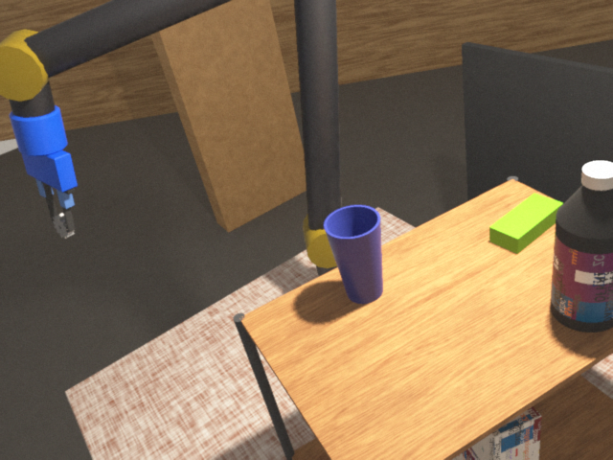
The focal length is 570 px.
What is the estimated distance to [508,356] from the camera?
0.584m

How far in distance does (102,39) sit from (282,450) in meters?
0.674

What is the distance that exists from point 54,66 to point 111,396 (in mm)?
607

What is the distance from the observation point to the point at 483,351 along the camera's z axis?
1.954 ft

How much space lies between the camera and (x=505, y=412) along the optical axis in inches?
20.98

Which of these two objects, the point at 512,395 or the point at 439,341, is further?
the point at 439,341

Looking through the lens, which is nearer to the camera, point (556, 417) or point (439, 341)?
point (439, 341)

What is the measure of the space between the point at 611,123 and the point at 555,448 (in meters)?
0.667

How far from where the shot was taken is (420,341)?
2.044 ft

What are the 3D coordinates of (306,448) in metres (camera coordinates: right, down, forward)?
(-0.001, 0.342, 0.886)

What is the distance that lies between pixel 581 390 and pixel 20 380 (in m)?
2.184

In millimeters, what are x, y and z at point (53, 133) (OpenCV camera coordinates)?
(-387, -147, 863)

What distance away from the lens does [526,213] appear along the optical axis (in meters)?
0.729

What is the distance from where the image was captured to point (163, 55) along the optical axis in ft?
7.895

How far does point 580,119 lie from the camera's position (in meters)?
1.184

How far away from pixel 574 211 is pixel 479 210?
263mm

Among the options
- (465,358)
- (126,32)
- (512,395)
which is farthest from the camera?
(126,32)

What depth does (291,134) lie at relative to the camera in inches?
113.24

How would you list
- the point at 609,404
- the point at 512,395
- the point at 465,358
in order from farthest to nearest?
the point at 609,404, the point at 465,358, the point at 512,395

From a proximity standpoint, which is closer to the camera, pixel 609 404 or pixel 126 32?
pixel 126 32

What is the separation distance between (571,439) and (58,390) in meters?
1.989

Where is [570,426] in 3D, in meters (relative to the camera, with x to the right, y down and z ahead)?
(0.386, 0.288, 0.828)

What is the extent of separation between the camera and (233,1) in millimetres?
2432
